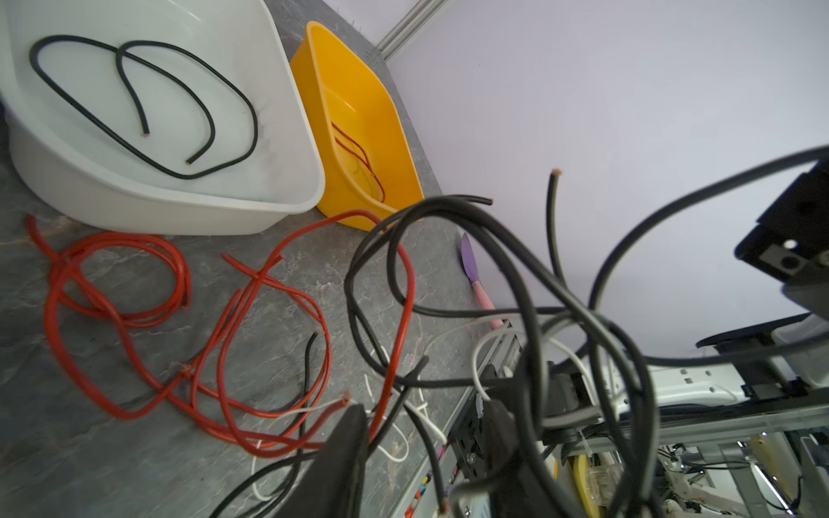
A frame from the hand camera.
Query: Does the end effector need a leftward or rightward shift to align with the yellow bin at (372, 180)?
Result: Should be left.
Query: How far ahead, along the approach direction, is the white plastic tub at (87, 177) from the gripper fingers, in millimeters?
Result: Estimated 66mm.
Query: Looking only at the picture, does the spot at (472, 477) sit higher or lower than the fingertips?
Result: The spot at (472, 477) is lower in the picture.
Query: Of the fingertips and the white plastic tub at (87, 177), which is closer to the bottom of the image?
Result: The fingertips are closer to the bottom edge than the white plastic tub at (87, 177).
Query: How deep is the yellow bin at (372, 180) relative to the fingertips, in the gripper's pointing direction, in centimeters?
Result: The yellow bin at (372, 180): 37.4cm.
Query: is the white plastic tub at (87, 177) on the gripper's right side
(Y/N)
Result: N
